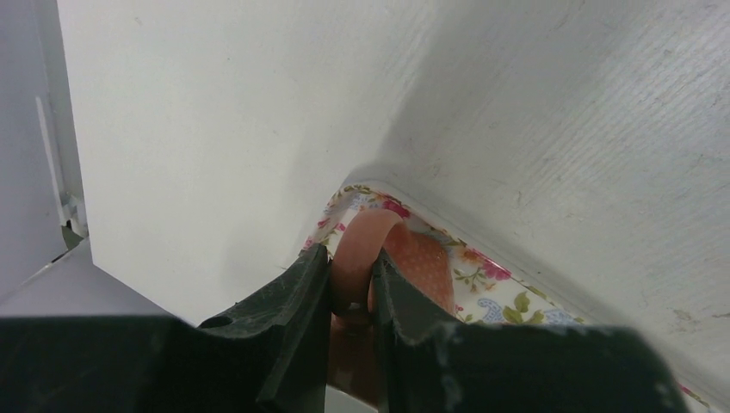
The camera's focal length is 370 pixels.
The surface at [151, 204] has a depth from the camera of 29.8 centimetres.
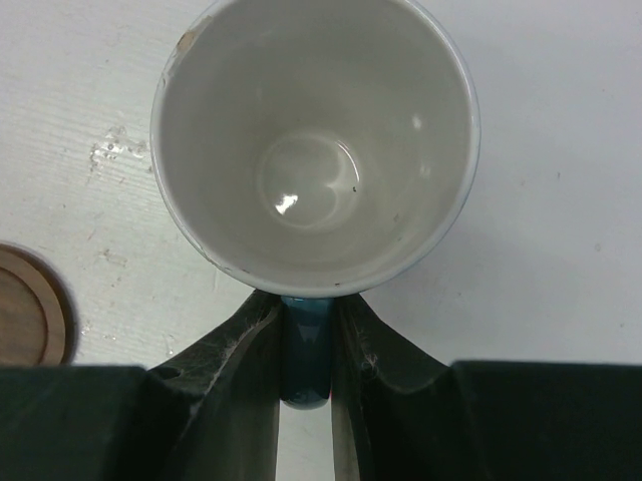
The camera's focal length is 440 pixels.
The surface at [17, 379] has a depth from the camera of 3.3 centimetres.
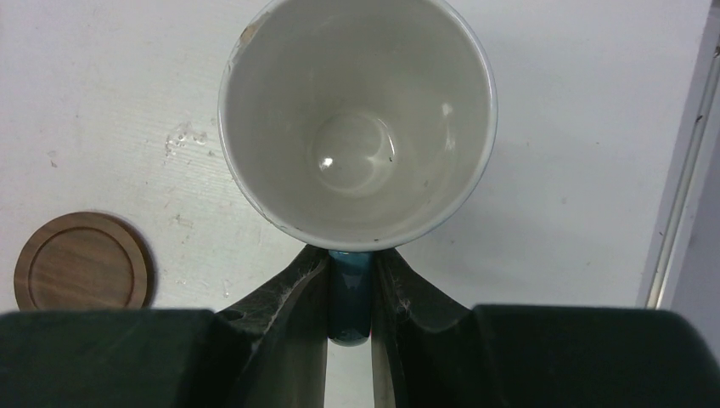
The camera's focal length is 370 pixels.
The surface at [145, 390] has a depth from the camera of 3.0 centimetres.
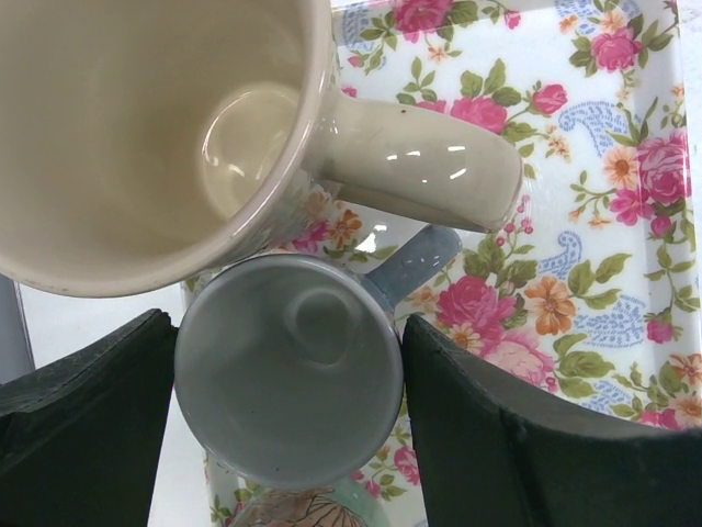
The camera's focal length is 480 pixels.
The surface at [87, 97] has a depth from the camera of 12.9 centimetres.
